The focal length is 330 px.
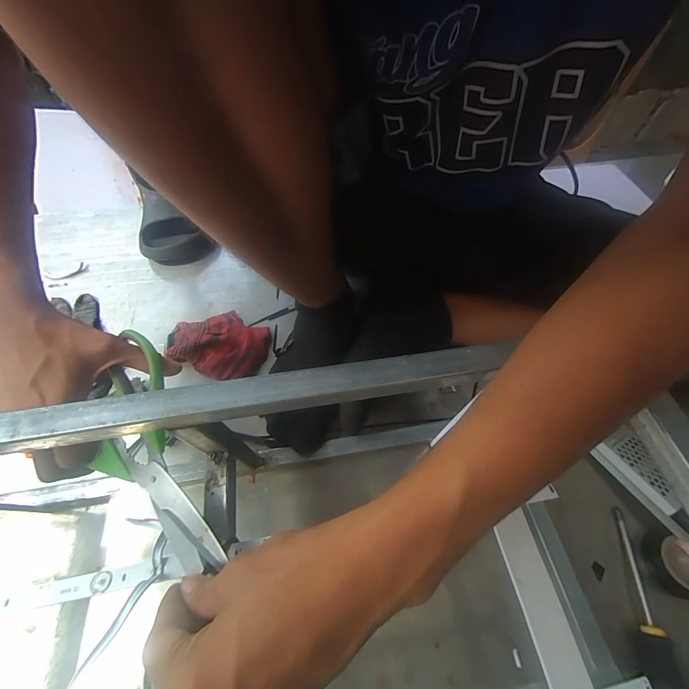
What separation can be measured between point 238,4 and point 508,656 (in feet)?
1.585

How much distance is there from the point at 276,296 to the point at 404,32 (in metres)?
0.360

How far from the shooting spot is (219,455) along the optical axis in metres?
0.270

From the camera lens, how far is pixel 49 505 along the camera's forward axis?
329 millimetres

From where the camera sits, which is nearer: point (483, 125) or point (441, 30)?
point (441, 30)

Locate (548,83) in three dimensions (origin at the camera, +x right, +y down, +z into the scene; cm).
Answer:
(12.1, -15.5, 19.4)

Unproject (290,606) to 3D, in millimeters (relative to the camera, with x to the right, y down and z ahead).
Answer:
(-23, 109, 136)

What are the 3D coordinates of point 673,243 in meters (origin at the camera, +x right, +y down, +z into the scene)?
(0.160, -0.049, 0.158)

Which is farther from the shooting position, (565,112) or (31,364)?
(31,364)

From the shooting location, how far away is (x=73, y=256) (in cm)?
52.8

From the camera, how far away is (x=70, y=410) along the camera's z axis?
193mm

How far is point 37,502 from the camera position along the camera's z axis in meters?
0.328

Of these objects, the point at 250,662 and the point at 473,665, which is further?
the point at 473,665

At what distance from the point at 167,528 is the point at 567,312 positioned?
0.967ft

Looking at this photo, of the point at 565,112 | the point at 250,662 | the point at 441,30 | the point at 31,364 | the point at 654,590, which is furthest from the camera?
the point at 654,590

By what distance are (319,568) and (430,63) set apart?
0.894ft

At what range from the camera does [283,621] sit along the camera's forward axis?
0.438 feet

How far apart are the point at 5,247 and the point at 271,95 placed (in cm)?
24.2

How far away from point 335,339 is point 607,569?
36.6 cm

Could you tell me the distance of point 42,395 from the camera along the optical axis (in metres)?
0.237

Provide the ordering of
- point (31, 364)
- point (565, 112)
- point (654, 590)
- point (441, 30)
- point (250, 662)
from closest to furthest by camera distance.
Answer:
point (250, 662)
point (441, 30)
point (565, 112)
point (31, 364)
point (654, 590)

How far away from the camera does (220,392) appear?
20.1cm

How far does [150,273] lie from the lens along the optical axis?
520 mm
